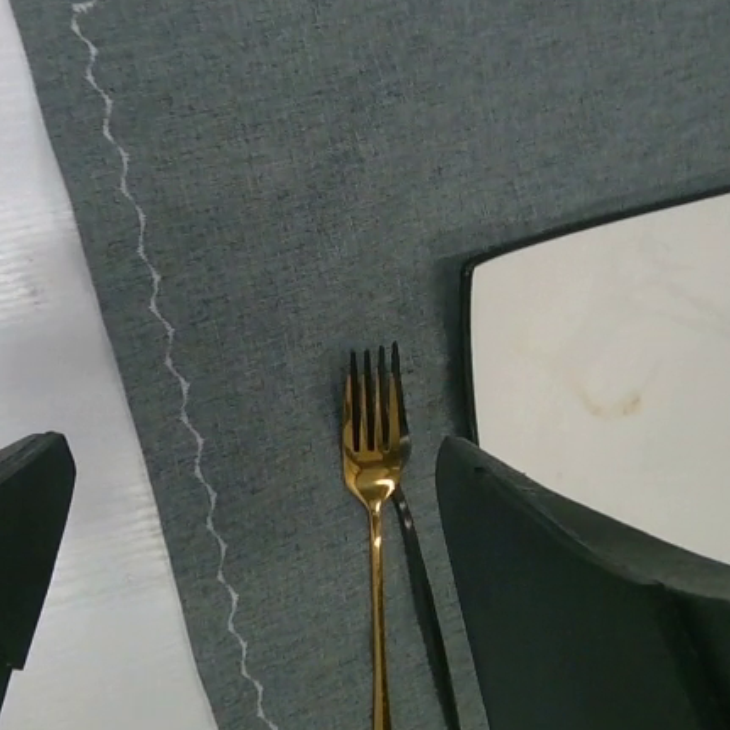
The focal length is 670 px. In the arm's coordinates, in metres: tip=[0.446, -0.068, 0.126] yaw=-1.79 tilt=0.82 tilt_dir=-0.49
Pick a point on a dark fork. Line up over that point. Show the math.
Dark fork: at (417, 566)
Going straight down, the gripper lands at: (184, 384)
Gap right in the picture ≈ 0.104 m
Gap up in the picture ≈ -0.083 m
Picture right, in the arm's axes = (cos(yaw), sin(yaw)) = (cos(-1.79), sin(-1.79)) = (-0.217, -0.976)
Picture up, in the arm's axes = (-sin(yaw), cos(yaw)) = (0.976, -0.217)
Move = gap right × picture right + gap up × picture up = 0.104 × (-0.217, -0.976) + (-0.083) × (0.976, -0.217) = (-0.104, -0.083) m
Target = tip + move = (0.446, -0.068) + (-0.104, -0.083) = (0.342, -0.151) m
Length of the move = √((-0.104)² + (-0.083)²) = 0.133 m
Lined up already (within 0.02 m)? 0.133 ≥ 0.02, so no
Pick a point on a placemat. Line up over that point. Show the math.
Placemat: at (285, 138)
Going straight down, the gripper lands at: (184, 384)
Gap right in the picture ≈ 0.039 m
Gap up in the picture ≈ 0.095 m
Picture right, in the arm's axes = (cos(yaw), sin(yaw)) = (cos(-1.79), sin(-1.79)) = (-0.217, -0.976)
Picture up, in the arm's axes = (-sin(yaw), cos(yaw)) = (0.976, -0.217)
Move = gap right × picture right + gap up × picture up = 0.039 × (-0.217, -0.976) + 0.095 × (0.976, -0.217) = (0.084, -0.059) m
Target = tip + move = (0.446, -0.068) + (0.084, -0.059) = (0.530, -0.127) m
Length of the move = √(0.084² + (-0.059)²) = 0.103 m
Lined up already (within 0.02 m)? 0.103 ≥ 0.02, so no
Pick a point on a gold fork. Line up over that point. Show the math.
Gold fork: at (375, 456)
Going straight down, the gripper lands at: (184, 384)
Gap right in the picture ≈ 0.079 m
Gap up in the picture ≈ -0.032 m
Picture right, in the arm's axes = (cos(yaw), sin(yaw)) = (cos(-1.79), sin(-1.79)) = (-0.217, -0.976)
Picture up, in the arm's axes = (-sin(yaw), cos(yaw)) = (0.976, -0.217)
Move = gap right × picture right + gap up × picture up = 0.079 × (-0.217, -0.976) + (-0.032) × (0.976, -0.217) = (-0.048, -0.070) m
Target = tip + move = (0.446, -0.068) + (-0.048, -0.070) = (0.398, -0.138) m
Length of the move = √((-0.048)² + (-0.070)²) = 0.085 m
Lined up already (within 0.02 m)? 0.085 ≥ 0.02, so no
